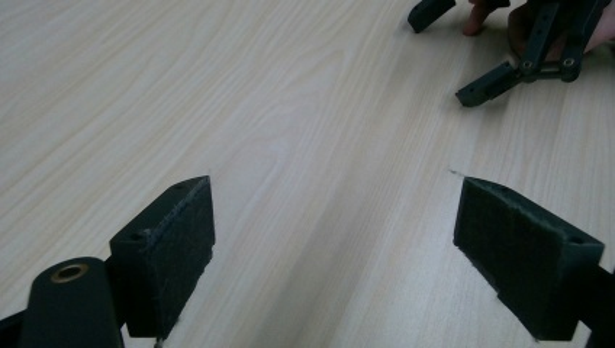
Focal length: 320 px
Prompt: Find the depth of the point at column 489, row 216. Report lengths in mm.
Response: Around 82 mm.

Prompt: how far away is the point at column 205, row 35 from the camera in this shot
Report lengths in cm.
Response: Around 28.2 cm.

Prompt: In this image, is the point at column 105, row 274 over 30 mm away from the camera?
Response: Yes.

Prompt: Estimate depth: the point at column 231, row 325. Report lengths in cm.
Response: Around 17.0 cm.

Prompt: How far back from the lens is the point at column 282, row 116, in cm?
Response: Around 24.1 cm.

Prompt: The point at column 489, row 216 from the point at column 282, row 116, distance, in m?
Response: Around 0.181 m.

